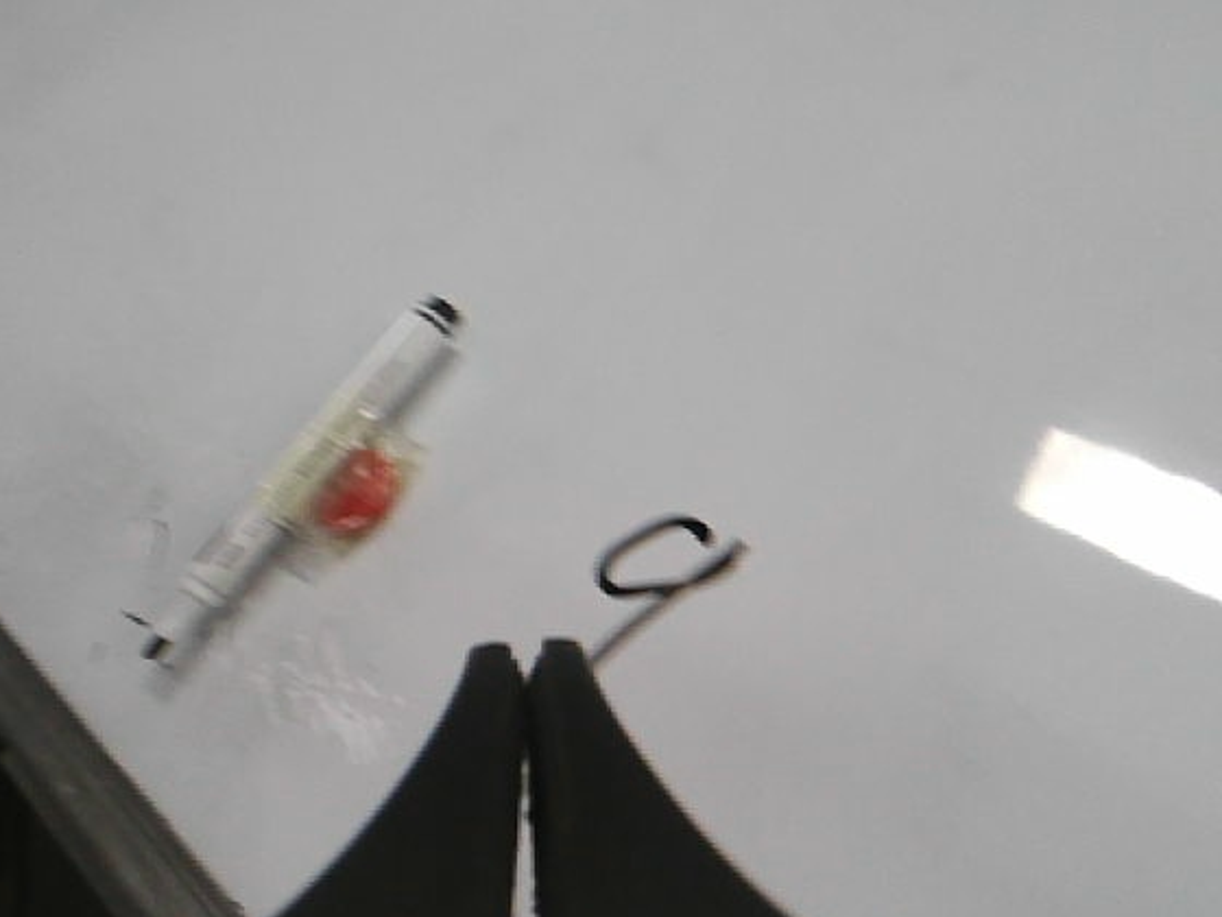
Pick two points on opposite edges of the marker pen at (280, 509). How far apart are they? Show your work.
Actual size ≈ 14.2 cm
Edge pixels: (155, 658), (453, 307)
Size in pixels = √((453 − 155)² + (658 − 307)²) = 460 px
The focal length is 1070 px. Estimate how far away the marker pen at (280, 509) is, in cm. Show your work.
Depth = focal length × actual size ÷ size in pixels = 1070 × 14.2 ÷ 460 = 33.0 cm
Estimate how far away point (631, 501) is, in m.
0.299
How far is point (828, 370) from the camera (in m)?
0.297
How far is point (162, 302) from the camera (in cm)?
41.3
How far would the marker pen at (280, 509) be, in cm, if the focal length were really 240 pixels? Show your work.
Depth = focal length × actual size ÷ size in pixels = 240 × 14.2 ÷ 460 = 7.4 cm
